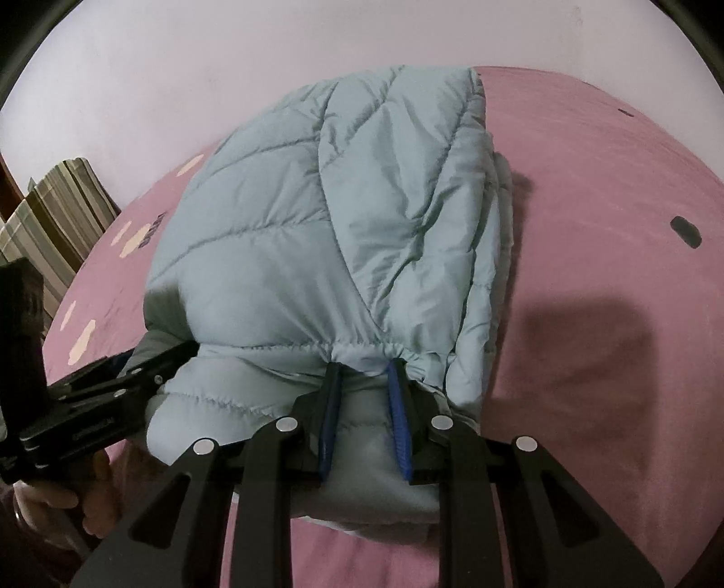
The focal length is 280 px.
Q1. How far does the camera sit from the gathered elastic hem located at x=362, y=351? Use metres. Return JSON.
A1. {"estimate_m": 0.118}

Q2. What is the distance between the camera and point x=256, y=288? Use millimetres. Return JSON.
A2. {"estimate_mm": 120}

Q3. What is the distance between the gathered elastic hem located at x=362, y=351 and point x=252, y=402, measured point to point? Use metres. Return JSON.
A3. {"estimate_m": 0.052}

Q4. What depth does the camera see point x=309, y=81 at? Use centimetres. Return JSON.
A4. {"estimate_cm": 55.3}

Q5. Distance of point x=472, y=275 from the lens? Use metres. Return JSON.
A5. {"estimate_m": 0.107}

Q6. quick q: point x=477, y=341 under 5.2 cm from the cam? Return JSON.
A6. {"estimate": false}

